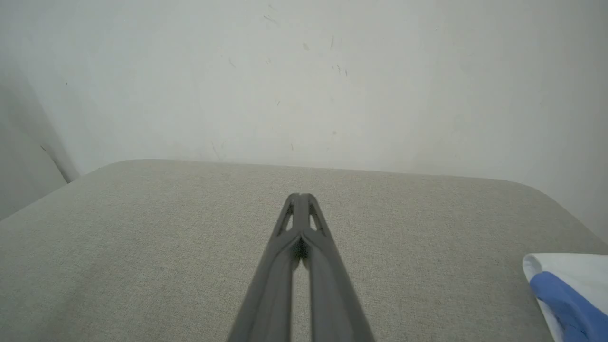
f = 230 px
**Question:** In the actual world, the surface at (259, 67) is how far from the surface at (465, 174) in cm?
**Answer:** approx 62.1 cm

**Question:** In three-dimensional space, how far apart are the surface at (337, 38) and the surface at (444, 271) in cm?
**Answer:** Straight line: 50.5 cm.

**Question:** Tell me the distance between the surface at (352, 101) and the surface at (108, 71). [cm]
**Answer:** It's about 76.2 cm.

